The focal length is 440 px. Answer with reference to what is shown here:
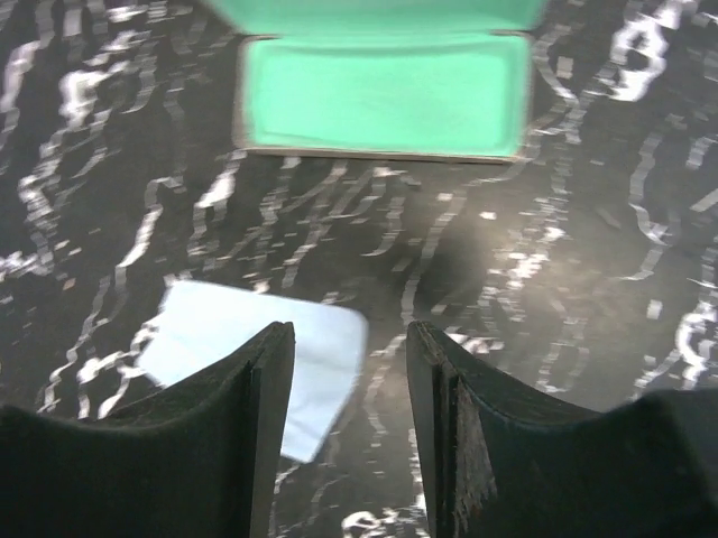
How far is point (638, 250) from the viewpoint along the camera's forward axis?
0.781ft

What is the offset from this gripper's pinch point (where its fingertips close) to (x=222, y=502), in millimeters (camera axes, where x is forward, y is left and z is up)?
(-74, 16, -23)

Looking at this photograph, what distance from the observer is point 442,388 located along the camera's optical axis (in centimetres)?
11.0

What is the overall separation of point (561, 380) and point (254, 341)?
196 millimetres

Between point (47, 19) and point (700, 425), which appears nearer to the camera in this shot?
point (700, 425)

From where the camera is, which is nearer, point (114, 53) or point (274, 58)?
point (274, 58)

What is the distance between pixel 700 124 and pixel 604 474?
0.258 m

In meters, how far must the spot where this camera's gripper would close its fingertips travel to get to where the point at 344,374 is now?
0.136

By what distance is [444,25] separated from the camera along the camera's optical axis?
0.742ft

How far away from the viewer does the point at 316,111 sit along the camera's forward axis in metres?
0.265

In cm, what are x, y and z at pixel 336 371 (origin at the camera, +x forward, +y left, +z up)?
(27.8, 1.5, -6.2)

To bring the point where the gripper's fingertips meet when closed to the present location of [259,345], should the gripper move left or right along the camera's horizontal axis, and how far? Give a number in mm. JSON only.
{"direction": "left", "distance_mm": 19}

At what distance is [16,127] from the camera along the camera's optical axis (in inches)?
12.41

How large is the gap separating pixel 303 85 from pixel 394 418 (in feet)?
0.691

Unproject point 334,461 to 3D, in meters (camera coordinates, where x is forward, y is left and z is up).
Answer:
(0.282, 0.016, -0.120)

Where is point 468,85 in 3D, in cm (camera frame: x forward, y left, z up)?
(24.7, -6.1, 10.5)

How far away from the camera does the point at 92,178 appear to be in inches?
12.00

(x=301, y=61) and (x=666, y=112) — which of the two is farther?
(x=301, y=61)

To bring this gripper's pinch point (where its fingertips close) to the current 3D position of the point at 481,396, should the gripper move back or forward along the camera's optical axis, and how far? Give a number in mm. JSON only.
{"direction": "back", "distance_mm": 68}

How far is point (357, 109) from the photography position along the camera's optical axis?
0.856 feet

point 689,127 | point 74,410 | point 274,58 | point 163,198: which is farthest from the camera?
point 74,410

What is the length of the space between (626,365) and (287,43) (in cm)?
26.7

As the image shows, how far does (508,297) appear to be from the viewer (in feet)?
0.832

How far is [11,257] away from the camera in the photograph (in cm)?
32.4

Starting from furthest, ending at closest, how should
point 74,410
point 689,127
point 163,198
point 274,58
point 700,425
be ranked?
1. point 74,410
2. point 163,198
3. point 274,58
4. point 689,127
5. point 700,425

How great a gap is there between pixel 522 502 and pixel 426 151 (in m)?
0.216

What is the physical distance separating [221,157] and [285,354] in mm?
189
